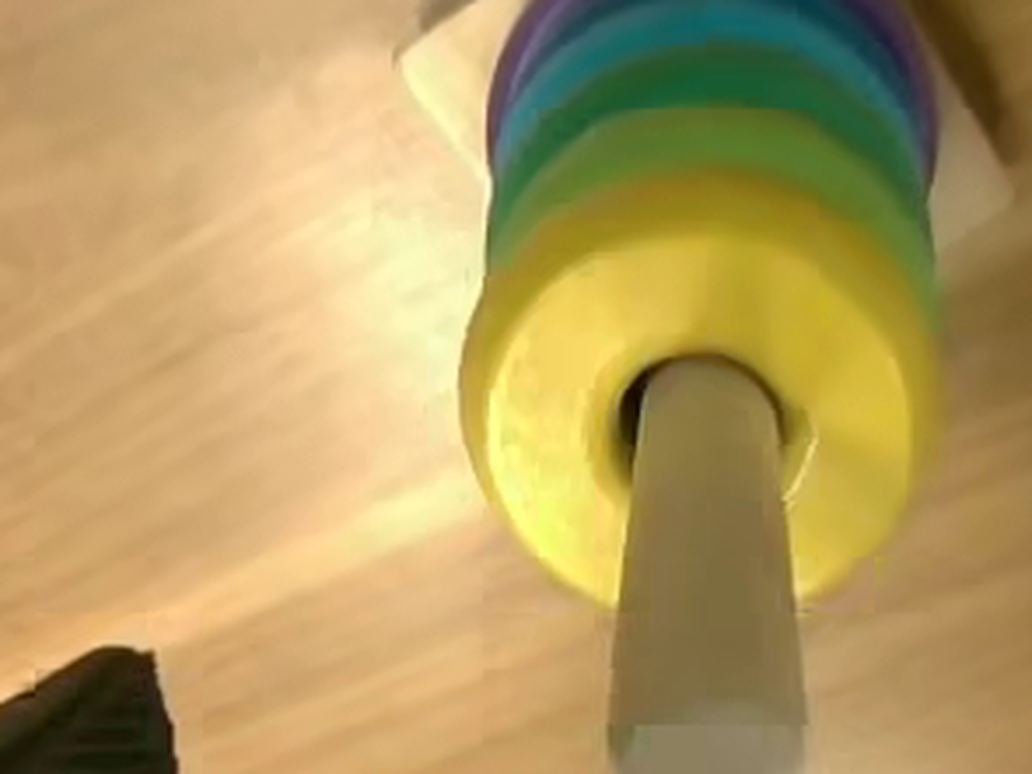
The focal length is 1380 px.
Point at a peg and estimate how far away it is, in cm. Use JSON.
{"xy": [708, 611], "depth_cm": 10.0}
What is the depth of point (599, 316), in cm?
13.7
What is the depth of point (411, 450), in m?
0.294
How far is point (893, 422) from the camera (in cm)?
14.0
